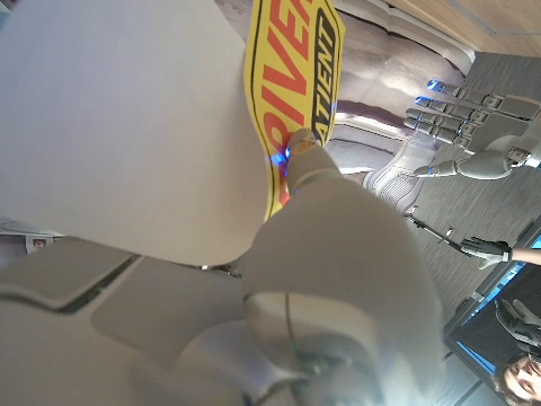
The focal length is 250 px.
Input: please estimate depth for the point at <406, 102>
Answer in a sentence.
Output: Looking through the camera, the point at <406, 102> is about 0.788 m away.
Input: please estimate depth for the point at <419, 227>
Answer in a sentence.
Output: Looking through the camera, the point at <419, 227> is about 2.134 m away.
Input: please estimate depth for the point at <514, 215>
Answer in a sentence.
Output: Looking through the camera, the point at <514, 215> is about 1.677 m away.
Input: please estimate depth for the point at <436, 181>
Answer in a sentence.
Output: Looking through the camera, the point at <436, 181> is about 2.025 m away.
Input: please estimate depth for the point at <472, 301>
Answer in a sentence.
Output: Looking through the camera, the point at <472, 301> is about 1.857 m away.
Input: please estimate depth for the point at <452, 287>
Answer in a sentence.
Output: Looking through the camera, the point at <452, 287> is about 1.958 m away.
